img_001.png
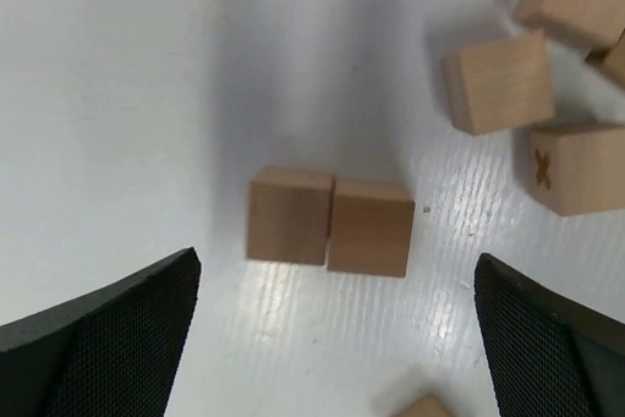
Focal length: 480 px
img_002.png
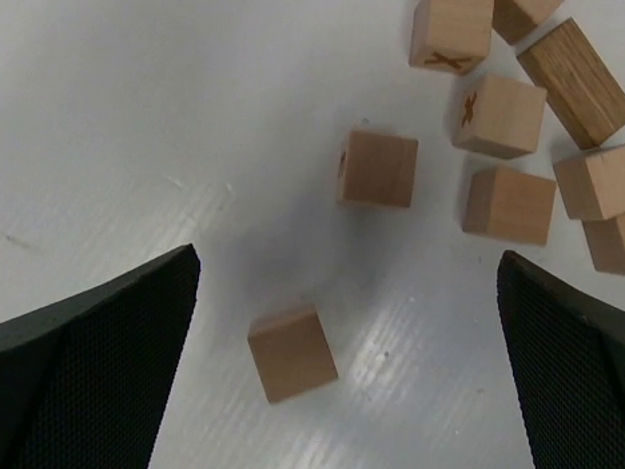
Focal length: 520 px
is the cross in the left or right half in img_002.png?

right

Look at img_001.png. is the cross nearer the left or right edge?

right

